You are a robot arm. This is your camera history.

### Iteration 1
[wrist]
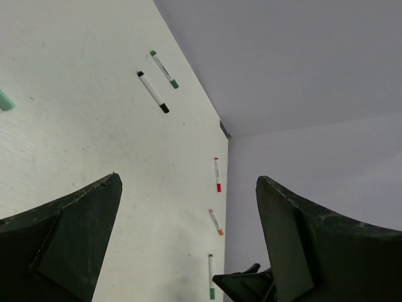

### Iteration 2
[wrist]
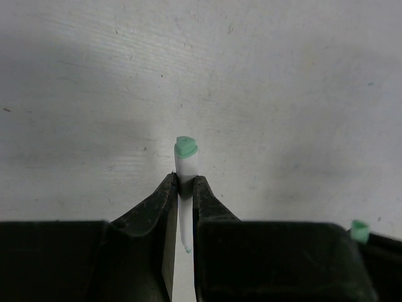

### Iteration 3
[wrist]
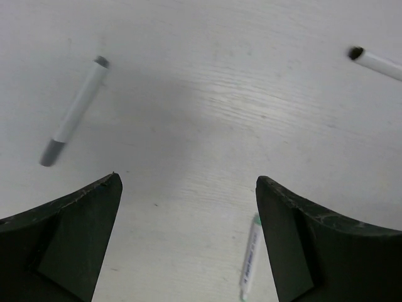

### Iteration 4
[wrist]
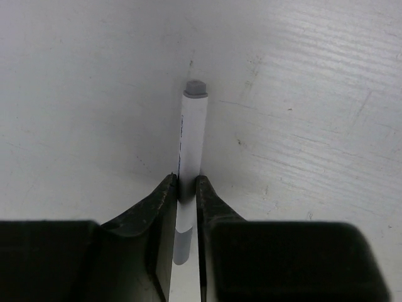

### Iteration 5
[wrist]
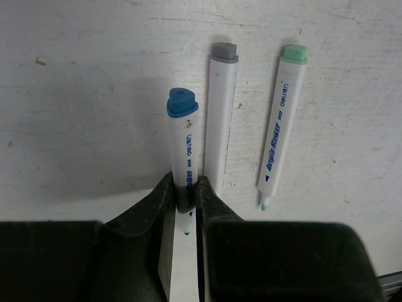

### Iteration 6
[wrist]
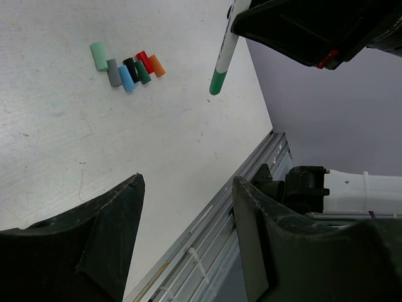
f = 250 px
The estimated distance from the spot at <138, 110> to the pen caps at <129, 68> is 0.05 metres.
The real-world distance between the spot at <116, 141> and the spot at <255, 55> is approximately 0.55 metres.
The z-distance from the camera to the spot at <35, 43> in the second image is 0.15 metres.
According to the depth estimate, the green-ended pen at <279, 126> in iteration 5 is 0.14 metres from the camera.
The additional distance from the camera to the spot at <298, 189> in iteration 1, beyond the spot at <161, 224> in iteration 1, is 0.38 metres.
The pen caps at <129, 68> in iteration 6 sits 0.32 metres from the camera.
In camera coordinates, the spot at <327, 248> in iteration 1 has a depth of 0.07 metres.
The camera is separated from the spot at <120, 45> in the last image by 0.32 metres.
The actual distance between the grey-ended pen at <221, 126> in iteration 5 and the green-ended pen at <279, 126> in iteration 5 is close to 0.04 metres.
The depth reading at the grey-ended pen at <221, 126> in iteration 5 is 0.13 metres.
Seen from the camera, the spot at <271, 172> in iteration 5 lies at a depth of 0.16 metres.
